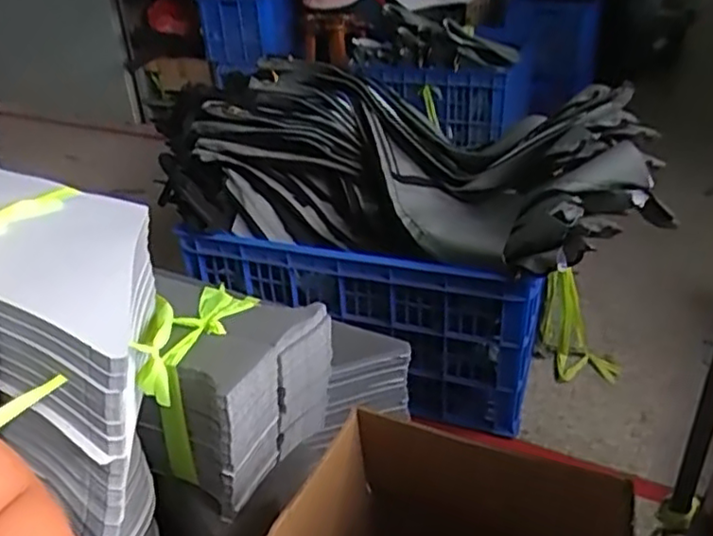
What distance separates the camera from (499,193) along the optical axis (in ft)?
4.569

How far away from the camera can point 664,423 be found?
4.791 ft

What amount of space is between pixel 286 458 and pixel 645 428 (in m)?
0.906

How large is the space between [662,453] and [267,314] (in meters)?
0.978

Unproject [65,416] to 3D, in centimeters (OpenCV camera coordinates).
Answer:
(-29.8, 15.2, 66.9)

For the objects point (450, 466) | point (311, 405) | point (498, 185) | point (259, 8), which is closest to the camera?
point (450, 466)

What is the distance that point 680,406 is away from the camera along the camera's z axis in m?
1.500

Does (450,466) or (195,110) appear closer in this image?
(450,466)

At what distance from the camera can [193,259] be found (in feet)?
4.835

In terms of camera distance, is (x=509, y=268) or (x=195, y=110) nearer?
(x=509, y=268)

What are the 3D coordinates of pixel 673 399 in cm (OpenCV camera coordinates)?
(74.6, 30.8, 153.5)

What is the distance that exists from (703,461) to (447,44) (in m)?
1.591

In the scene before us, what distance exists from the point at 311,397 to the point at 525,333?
509 mm

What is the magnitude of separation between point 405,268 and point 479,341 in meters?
0.224

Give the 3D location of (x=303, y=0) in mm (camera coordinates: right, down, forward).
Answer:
(-221, -1103, 2693)

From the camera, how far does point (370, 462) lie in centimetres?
88.8

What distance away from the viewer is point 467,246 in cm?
127.5

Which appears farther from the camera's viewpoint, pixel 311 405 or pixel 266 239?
pixel 266 239

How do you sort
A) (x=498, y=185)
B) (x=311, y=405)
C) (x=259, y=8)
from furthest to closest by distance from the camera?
1. (x=259, y=8)
2. (x=498, y=185)
3. (x=311, y=405)

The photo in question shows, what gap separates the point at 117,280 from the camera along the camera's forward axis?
0.848m

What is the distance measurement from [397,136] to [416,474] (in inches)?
34.28

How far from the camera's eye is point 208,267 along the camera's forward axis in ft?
4.864

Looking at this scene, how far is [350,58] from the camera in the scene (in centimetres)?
245.8
